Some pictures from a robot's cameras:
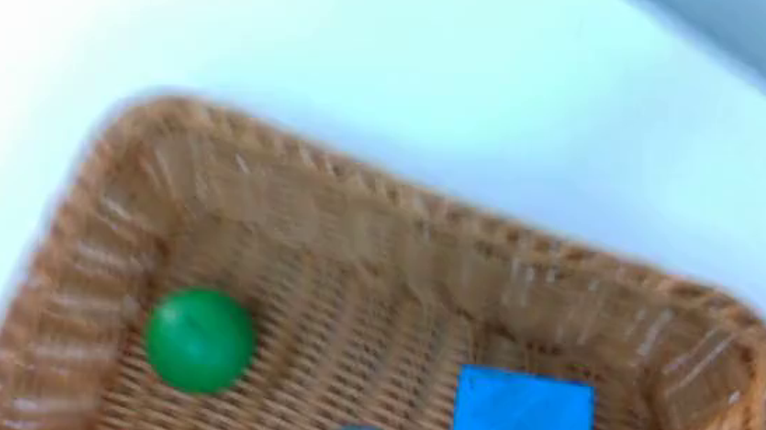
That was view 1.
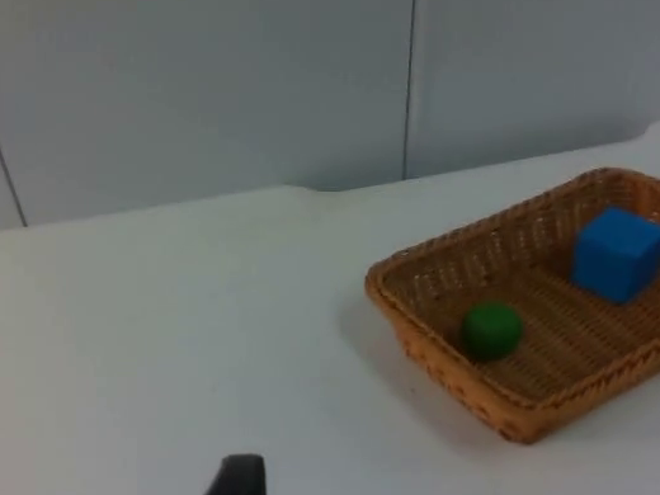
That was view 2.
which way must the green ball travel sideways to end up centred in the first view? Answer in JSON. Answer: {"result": "right"}
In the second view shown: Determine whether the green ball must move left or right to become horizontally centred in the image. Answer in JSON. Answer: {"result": "left"}
